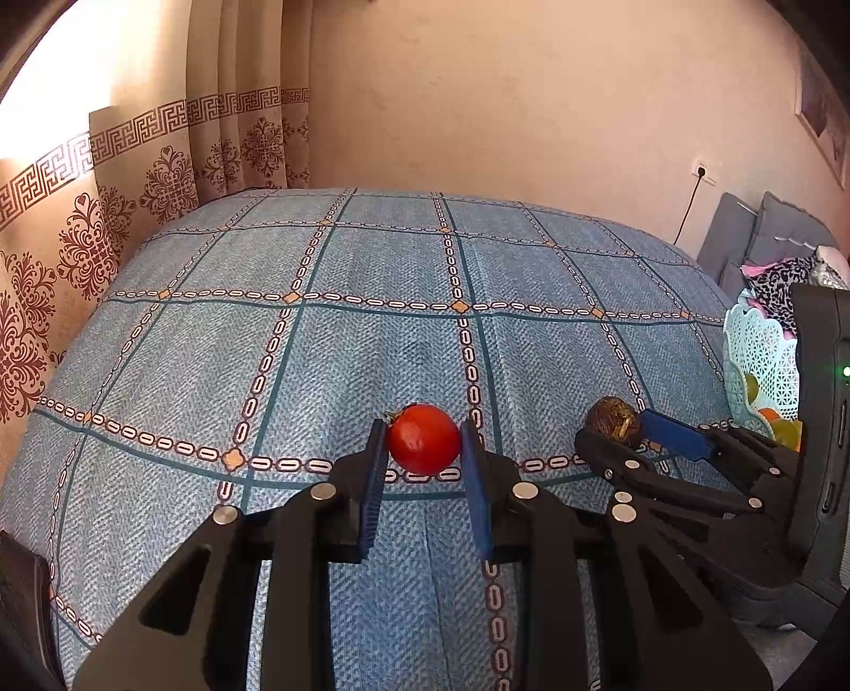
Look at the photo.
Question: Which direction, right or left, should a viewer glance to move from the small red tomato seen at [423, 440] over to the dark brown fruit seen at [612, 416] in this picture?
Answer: right

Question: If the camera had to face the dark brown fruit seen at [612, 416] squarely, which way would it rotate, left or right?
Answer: right

